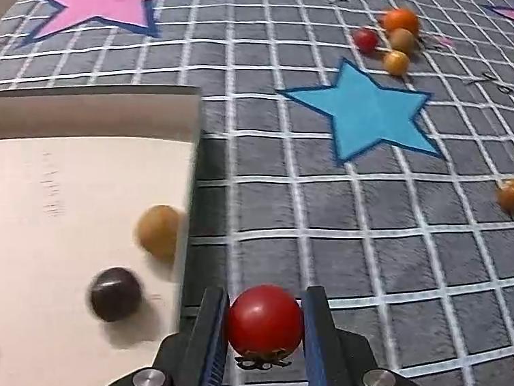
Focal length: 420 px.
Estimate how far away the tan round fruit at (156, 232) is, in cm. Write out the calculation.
Actual size ≈ 2.6 cm
Edges: (153, 255), (160, 205)
Size in pixels = √((160 - 153)² + (255 - 205)²) = 50 px
Distance = focal length · actual size / size in pixels = 420 · 2.6 / 50 = 21.8 cm
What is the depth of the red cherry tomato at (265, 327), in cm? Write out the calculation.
Actual size ≈ 2.1 cm
Edges: (265, 285), (265, 361)
Size in pixels = 361 - 285 = 76 px
Distance = focal length · actual size / size in pixels = 420 · 2.1 / 76 = 11.6 cm
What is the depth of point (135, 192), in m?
0.247
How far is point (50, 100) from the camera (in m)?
0.265
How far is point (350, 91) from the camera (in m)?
0.334
